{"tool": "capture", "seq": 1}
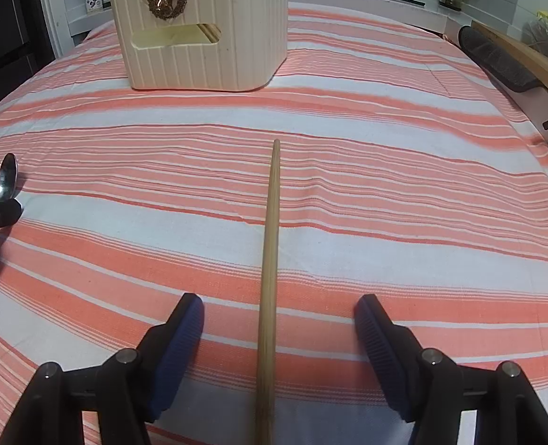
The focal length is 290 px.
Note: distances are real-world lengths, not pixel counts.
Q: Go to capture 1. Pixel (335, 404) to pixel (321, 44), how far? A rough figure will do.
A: approx 39cm
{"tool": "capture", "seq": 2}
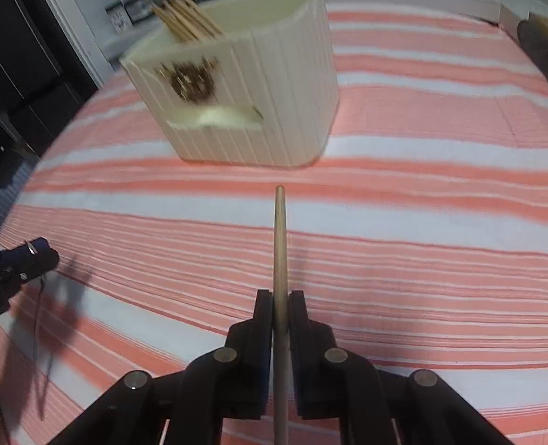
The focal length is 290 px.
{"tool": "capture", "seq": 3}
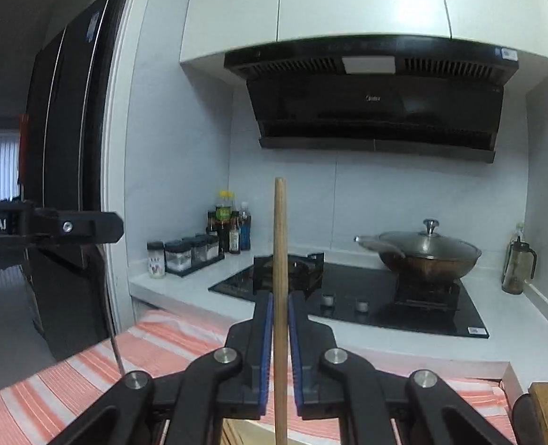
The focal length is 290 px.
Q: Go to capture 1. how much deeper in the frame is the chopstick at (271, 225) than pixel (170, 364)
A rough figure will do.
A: The gap is 7cm.
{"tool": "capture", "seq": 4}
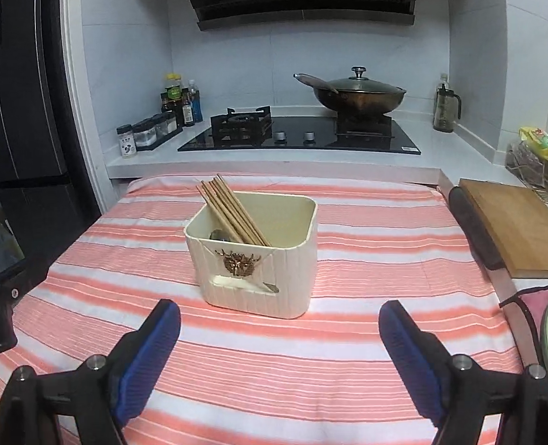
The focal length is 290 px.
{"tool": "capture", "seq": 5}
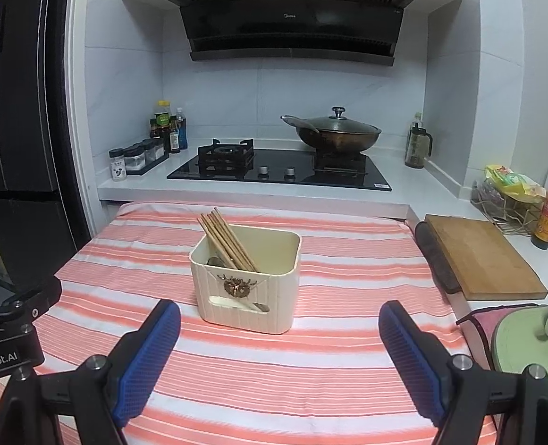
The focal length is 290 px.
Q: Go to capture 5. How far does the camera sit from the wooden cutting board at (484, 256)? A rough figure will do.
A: Estimated at 50cm.
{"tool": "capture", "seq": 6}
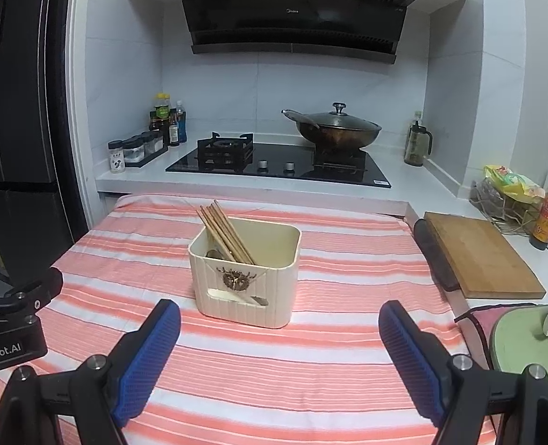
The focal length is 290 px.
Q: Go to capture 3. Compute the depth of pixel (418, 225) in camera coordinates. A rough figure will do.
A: About 100cm from the camera.
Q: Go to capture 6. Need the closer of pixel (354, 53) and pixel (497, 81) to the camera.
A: Pixel (497, 81), it seems.
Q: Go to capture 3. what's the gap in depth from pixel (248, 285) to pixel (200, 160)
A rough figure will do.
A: Pixel (200, 160) is 26cm farther back.
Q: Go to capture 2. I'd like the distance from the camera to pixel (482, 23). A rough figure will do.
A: Roughly 34cm.
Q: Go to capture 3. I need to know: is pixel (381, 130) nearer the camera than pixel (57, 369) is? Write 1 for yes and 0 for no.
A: 0
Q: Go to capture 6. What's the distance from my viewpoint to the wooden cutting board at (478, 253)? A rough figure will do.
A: Around 51cm.
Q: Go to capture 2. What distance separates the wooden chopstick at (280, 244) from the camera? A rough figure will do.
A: Its depth is about 15cm.
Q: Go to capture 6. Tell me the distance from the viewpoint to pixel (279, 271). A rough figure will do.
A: Somewhere near 39cm.
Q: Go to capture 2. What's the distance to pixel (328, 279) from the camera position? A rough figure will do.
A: About 19cm from the camera.
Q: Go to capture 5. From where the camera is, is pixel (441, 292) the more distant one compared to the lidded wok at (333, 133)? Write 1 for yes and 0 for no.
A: 0
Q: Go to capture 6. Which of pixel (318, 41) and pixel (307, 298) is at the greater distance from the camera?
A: Pixel (318, 41) is further.
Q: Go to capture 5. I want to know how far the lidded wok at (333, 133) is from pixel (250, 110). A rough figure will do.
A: Just about 55cm.
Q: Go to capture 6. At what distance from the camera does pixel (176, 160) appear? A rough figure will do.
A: Somewhere near 103cm.
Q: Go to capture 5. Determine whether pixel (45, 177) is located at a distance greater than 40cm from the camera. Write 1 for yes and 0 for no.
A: 1
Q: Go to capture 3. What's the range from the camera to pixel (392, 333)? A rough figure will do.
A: Roughly 58cm.
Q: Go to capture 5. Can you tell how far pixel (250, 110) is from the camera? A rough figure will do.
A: Pixel (250, 110) sits about 129cm away.
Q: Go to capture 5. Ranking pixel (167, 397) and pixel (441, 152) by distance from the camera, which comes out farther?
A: Pixel (441, 152) is further.
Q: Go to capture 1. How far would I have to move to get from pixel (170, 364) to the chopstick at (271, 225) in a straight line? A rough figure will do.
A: It comes to 9cm.
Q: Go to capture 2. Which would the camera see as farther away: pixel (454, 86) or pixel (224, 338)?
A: Pixel (454, 86) is deeper.
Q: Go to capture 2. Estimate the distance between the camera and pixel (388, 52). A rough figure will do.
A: Somewhere near 32cm.
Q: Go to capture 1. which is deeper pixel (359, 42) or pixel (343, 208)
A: Pixel (359, 42) is deeper.
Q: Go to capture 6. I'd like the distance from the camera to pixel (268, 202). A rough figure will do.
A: Estimated at 83cm.
